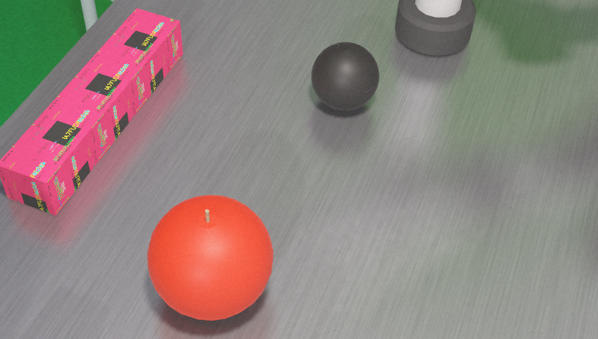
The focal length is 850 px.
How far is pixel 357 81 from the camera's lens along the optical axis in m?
0.682

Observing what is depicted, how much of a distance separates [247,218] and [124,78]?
0.658 ft

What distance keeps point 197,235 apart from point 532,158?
303 mm

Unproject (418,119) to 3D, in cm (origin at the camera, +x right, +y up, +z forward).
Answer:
(10.1, 4.2, 71.7)

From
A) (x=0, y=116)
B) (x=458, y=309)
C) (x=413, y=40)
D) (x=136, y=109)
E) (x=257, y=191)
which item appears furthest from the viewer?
(x=0, y=116)

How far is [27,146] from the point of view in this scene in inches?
24.81

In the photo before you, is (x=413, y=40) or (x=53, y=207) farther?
(x=413, y=40)

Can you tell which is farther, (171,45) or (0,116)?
(0,116)

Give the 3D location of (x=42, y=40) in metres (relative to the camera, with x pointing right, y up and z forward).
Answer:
(-0.631, 0.317, 2.092)

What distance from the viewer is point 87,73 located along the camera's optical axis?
0.686 metres

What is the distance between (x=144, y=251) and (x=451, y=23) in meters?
0.338

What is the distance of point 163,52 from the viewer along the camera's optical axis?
28.54 inches

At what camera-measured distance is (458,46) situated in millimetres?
767

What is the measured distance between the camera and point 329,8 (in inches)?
32.10

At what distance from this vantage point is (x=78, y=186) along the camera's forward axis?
2.149 feet

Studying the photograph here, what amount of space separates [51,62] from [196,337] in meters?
1.602

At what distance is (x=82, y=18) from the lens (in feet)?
7.071

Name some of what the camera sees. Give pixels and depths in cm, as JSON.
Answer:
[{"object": "box", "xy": [91, 112], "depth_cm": 65.6}, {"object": "ball", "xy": [345, 76], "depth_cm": 68.0}]
